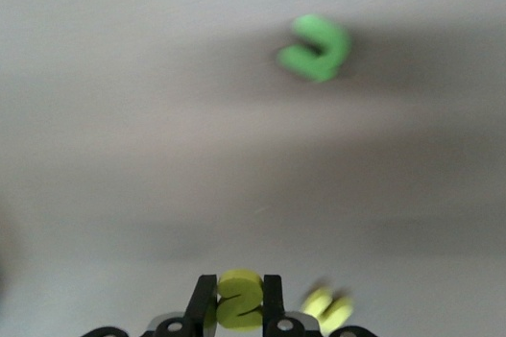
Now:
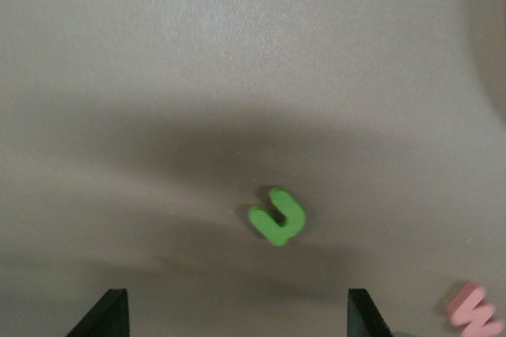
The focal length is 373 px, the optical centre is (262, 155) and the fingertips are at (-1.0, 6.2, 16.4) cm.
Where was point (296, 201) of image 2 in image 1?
[331, 21]
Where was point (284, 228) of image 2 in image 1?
[326, 56]
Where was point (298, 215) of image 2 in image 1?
[338, 36]
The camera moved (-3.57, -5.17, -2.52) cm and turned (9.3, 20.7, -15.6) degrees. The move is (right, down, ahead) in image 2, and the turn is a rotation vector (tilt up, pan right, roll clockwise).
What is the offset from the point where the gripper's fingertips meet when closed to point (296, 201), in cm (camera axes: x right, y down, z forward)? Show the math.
Match in image 1: (331, 21)
Lens distortion: small
With the camera's turn undone = (331, 21) rotated by (-9.3, -20.7, 15.6) degrees = (220, 92)
Shift in y = 92 - 201 = -109 px
Pixels from centre = 92 - 155 = -63 px
Depth = (focal length * move down - pixels from centre * move ahead) / shift = (373 * (-5.17) - (-63) * (-2.52)) / (-109) = (-1928.41 - 158.76) / (-109) = -2087.17 / (-109) = 19.1 cm
Right of the camera = (x - centre x) * depth / focal length = (296 - 262) * 19.1 / 373 = 1.7 cm
Down from the camera = (y - centre y) * depth / focal length = (201 - 155) * 19.1 / 373 = 2.4 cm
Offset = (right, down, depth) - fingertips = (1.7, 2.4, 19.1) - (-1.0, 6.2, 16.4) = (2.7, -3.8, 2.7) cm
Between the fingers? no
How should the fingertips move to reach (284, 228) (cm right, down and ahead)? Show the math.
Match in image 1: (326, 56)
Lens distortion: small
With the camera's turn undone = (326, 56) rotated by (-9.3, -20.7, 15.6) degrees = (207, 121)
Shift in y = 121 - 228 = -107 px
Pixels from centre = 121 - 155 = -34 px
Depth = (focal length * move down - pixels from centre * move ahead) / shift = (373 * (-5.17) - (-34) * (-2.52)) / (-107) = (-1928.41 - 85.68) / (-107) = -2014.09 / (-107) = 18.8 cm
Right of the camera = (x - centre x) * depth / focal length = (284 - 262) * 18.8 / 373 = 1.1 cm
Down from the camera = (y - centre y) * depth / focal length = (228 - 155) * 18.8 / 373 = 3.7 cm
Offset = (right, down, depth) - fingertips = (1.1, 3.7, 18.8) - (-1.0, 6.2, 16.4) = (2.1, -2.5, 2.4) cm
Between the fingers? no
